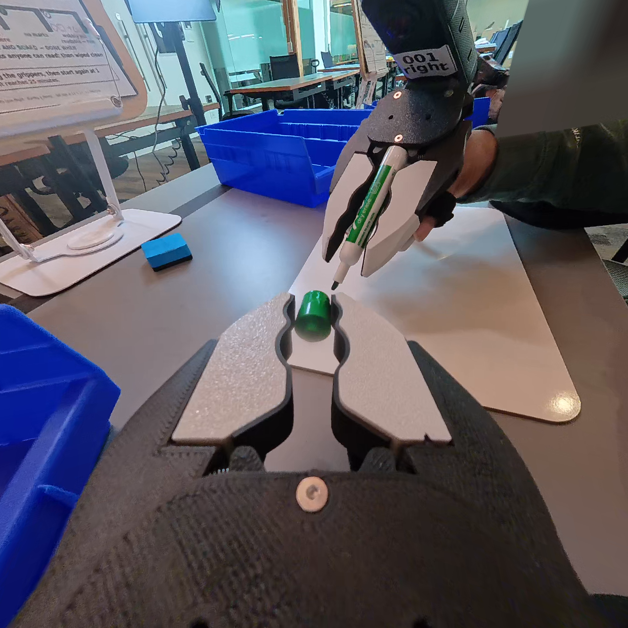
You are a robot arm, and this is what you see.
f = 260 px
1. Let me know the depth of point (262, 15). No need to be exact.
467 cm
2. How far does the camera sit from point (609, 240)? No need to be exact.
149 cm
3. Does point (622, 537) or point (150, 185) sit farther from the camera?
Point (150, 185)
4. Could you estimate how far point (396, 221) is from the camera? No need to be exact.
19 cm
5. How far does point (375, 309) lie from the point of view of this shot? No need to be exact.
25 cm
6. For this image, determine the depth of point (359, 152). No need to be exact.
22 cm
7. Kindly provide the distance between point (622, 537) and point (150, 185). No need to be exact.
389 cm
